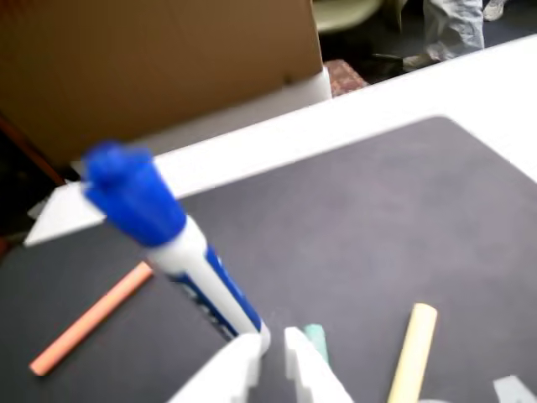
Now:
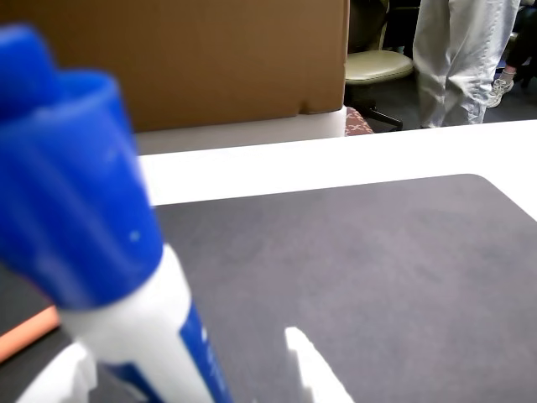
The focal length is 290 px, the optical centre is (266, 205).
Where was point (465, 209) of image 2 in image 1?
[425, 149]
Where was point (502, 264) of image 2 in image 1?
[452, 188]
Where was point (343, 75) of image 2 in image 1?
[316, 41]
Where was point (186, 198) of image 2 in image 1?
[200, 188]
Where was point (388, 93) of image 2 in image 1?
[383, 28]
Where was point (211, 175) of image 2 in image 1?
[216, 164]
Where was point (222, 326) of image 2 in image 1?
[245, 274]
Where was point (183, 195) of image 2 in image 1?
[197, 186]
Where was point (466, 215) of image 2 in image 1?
[425, 154]
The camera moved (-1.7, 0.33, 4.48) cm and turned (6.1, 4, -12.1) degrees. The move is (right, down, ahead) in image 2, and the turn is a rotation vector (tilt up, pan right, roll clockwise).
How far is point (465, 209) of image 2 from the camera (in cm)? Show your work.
Match in image 1: (425, 149)
Lens distortion: small
Without the rotation = (425, 149) rotated by (-6.1, -4, 12.1) degrees = (403, 212)
Shift in x = 403 - 465 = -62 px
Pixels from centre = 403 - 266 = 137 px
Depth = (focal length * move right - pixels from centre * move ahead) / shift = (290 * (-1.7) - 137 * 4.48) / (-62) = (-493 - 613.76) / (-62) = -1106.76 / (-62) = 17.9 cm
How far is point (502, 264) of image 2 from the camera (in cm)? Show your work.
Match in image 1: (452, 188)
Lens distortion: small
Without the rotation = (452, 188) rotated by (-6.1, -4, 12.1) degrees = (422, 255)
Shift in x = 422 - 502 = -80 px
Pixels from centre = 422 - 266 = 156 px
Depth = (focal length * move right - pixels from centre * move ahead) / shift = (290 * (-1.7) - 156 * 4.48) / (-80) = (-493 - 698.88) / (-80) = -1191.88 / (-80) = 14.9 cm
